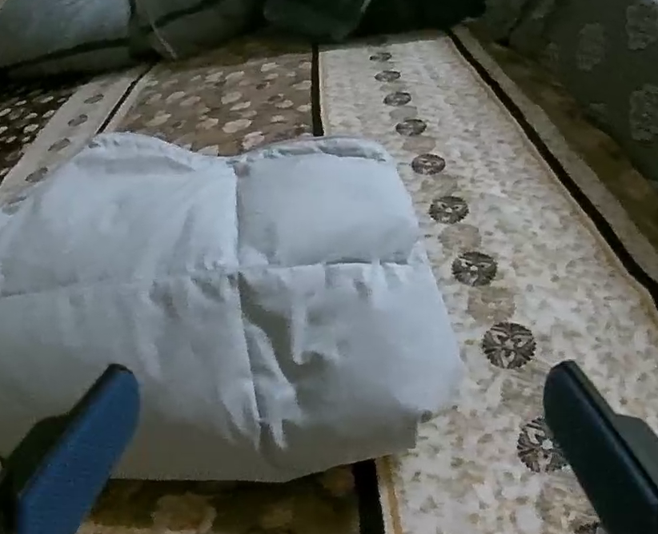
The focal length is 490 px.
### Check whether the surface at column 449, row 125 lies at a greater depth than the surface at column 242, row 220. Answer yes or no.
yes

### what depth is the surface at column 343, row 387 at
Give it in meters.
0.286 m

### what is distance of the surface at column 192, row 488 to the camera
Give it in meters.
0.320 m

### Estimate the camera's range to the surface at column 344, row 347. Give it in meters.
0.296 m

### Of the surface at column 379, row 105 and the surface at column 76, row 88, which one is farther from the camera?
the surface at column 76, row 88

